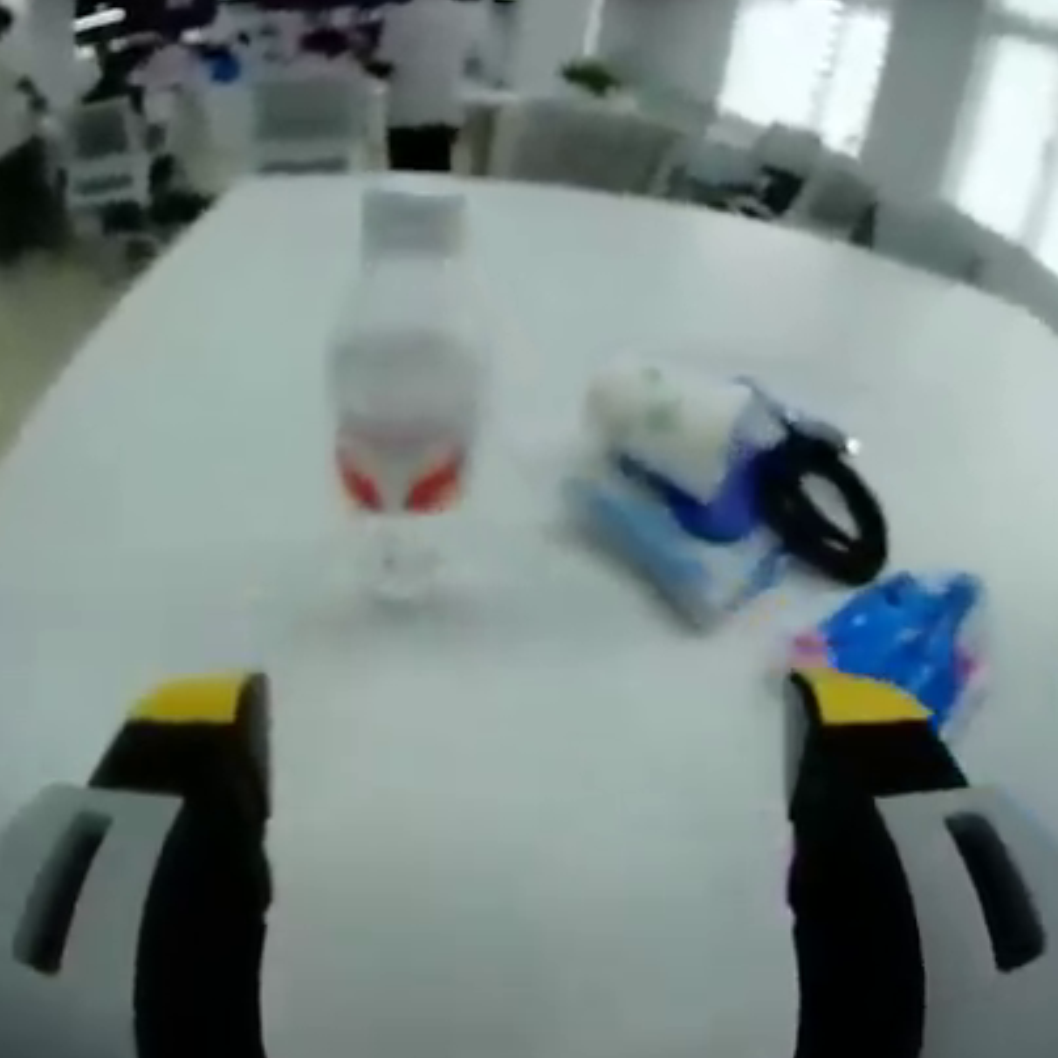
Does the bottle measure less than 120 mm from side to side? Write 1 for yes and 0 for no. Answer: 1
distance camera the bottle
Report lengths in mm. Leave out the unit. Answer: 173
